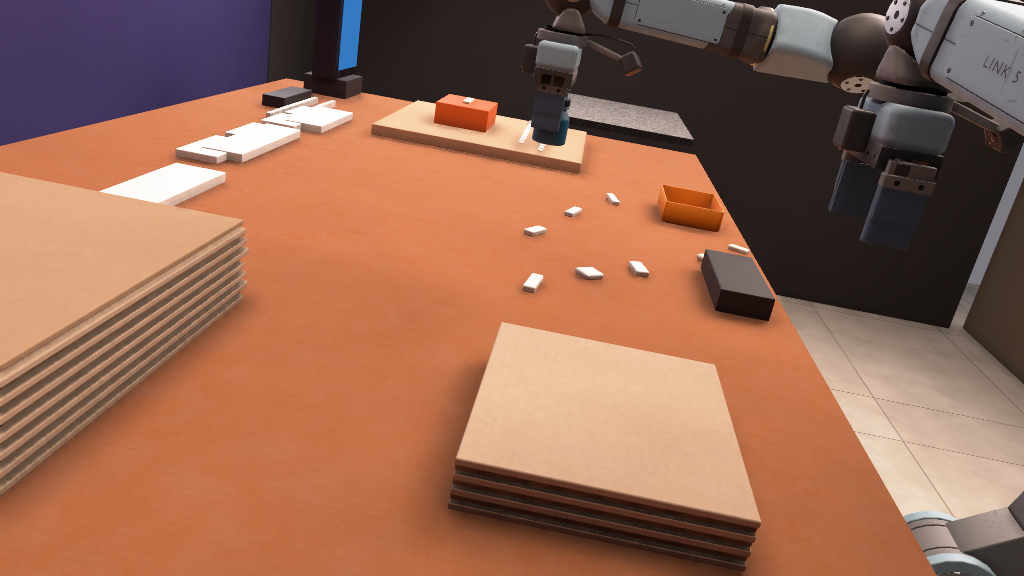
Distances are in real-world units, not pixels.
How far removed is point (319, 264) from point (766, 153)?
275.7cm

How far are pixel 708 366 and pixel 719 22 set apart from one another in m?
0.47

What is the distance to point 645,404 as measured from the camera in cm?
74.4

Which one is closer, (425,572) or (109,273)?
(425,572)

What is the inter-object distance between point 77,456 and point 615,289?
76.1 centimetres

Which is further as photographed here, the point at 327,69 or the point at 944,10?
the point at 327,69

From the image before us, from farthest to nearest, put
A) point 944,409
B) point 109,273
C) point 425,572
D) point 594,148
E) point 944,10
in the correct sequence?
point 944,409 > point 594,148 > point 109,273 > point 944,10 > point 425,572

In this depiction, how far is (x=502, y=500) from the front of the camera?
2.026 feet

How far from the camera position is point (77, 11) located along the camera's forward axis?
6.133 feet

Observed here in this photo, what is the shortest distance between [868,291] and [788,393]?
9.586 ft

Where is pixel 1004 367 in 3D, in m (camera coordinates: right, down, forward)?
(2.026, 0.327, 3.221)

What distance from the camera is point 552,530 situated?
62.2 cm

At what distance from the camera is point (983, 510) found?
84.62 inches

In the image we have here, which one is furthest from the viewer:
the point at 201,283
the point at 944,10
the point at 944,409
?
the point at 944,409

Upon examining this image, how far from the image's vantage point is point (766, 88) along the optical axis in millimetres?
3309

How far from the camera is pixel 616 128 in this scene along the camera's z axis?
2.57 meters

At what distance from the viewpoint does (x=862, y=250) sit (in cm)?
349.5

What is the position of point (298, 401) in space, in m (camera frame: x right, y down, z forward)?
(-0.202, 0.107, 0.739)

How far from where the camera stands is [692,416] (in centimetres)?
73.7

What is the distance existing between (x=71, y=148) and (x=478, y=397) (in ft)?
3.52

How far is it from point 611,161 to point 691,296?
38.68 inches

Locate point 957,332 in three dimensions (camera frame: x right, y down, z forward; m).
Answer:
(2.015, 0.201, 3.541)
